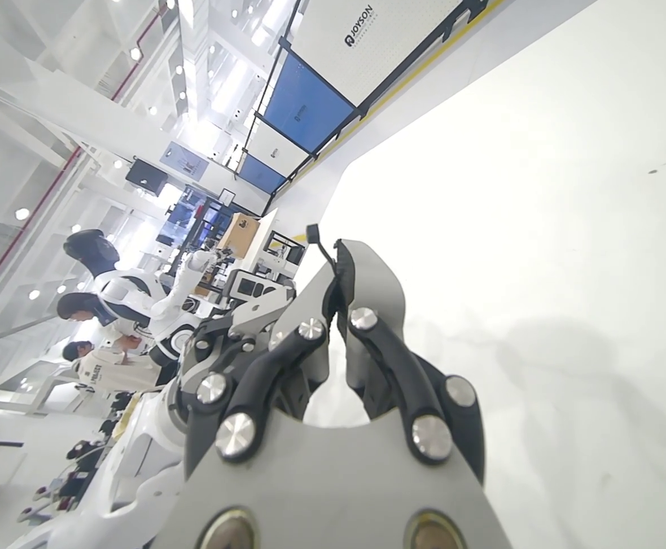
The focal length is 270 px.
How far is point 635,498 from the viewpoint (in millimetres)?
114

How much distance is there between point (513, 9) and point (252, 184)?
475.4cm

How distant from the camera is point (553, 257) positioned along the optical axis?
0.18m

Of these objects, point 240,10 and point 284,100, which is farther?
point 240,10

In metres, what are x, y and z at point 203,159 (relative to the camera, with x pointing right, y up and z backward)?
(-2.515, 2.297, -4.962)

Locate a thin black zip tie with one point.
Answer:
[318, 241]

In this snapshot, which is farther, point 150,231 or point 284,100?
point 150,231

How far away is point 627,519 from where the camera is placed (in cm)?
11.4

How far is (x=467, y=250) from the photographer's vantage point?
0.25 metres

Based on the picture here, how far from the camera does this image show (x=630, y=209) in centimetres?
15.3

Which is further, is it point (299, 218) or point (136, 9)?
point (136, 9)

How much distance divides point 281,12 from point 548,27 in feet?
17.70

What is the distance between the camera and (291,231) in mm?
3110

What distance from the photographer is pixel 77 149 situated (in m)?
5.15

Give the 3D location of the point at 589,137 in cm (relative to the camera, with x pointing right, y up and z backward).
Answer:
(20.6, 11.0, -18.8)

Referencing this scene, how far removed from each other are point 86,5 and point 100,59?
783 mm

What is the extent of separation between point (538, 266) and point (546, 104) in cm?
17.5

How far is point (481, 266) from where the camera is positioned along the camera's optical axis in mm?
226
